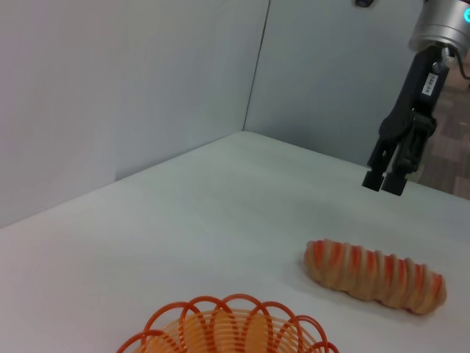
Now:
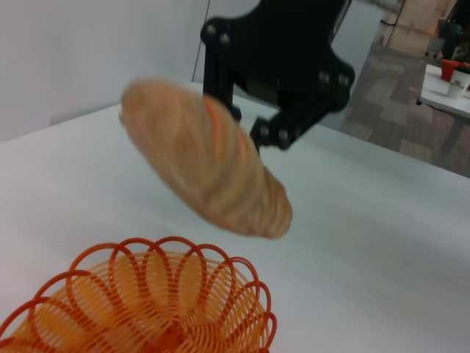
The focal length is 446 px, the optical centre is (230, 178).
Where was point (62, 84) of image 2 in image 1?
[126, 141]
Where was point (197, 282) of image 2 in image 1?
[263, 341]
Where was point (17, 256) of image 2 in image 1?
[90, 312]
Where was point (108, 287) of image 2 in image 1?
[179, 347]
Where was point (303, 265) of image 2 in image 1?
[368, 321]
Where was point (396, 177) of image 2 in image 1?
[458, 223]
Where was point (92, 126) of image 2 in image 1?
[152, 179]
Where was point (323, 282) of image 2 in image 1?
[390, 340]
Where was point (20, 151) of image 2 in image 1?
[88, 207]
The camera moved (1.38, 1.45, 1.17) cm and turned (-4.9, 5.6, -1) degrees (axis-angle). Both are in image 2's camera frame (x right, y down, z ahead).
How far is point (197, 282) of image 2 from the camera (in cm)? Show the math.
Match in image 1: (263, 341)
Lens distortion: small
Without the rotation = (263, 341) rotated by (4.9, -5.6, 1) degrees = (217, 299)
Shift in x = 217 - 197 = 20 px
Pixels from centre = 217 - 230 = -13 px
Depth = (focal length * move right - pixels from centre * move ahead) / shift = (446 * 1.38 - (-13) * 1.17) / 20 = (615.48 - (-15.21)) / 20 = 630.69 / 20 = 31.5 cm
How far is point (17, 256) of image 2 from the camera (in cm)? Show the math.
Match in image 1: (90, 312)
Lens distortion: small
Without the rotation = (90, 312) rotated by (4.9, -5.6, 1) degrees = (42, 273)
Shift in x = 42 - 17 = 25 px
Pixels from centre = 42 - 230 = -188 px
Depth = (focal length * move right - pixels from centre * move ahead) / shift = (446 * 1.38 - (-188) * 1.17) / 25 = (615.48 - (-219.96)) / 25 = 835.44 / 25 = 33.4 cm
